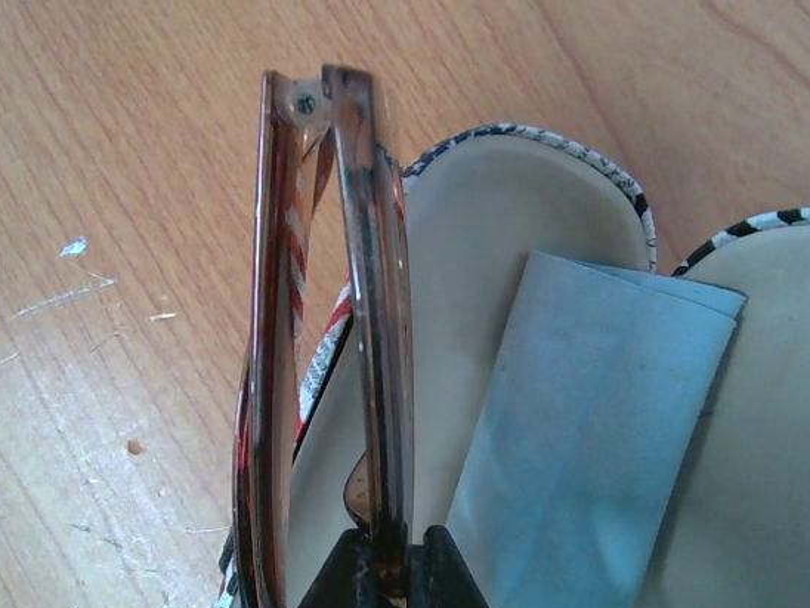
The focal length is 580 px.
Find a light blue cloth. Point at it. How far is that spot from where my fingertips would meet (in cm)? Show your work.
Where the fingertips would meet: at (394, 549), depth ≈ 9.6 cm
Light blue cloth: at (611, 354), depth ≈ 9.8 cm
Ahead = object depth − fingertip depth = 9.8 − 9.6 = 0.2 cm
Right of the fingertips ≈ 3.7 cm
Down from the fingertips ≈ -3.2 cm
Total distance = √(ahead² + right² + down²) = √(0.2² + 3.7² + (-3.2)²) = 4.9 cm
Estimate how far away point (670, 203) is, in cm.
12.9
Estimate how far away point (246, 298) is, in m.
0.144
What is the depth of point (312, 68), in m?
0.140
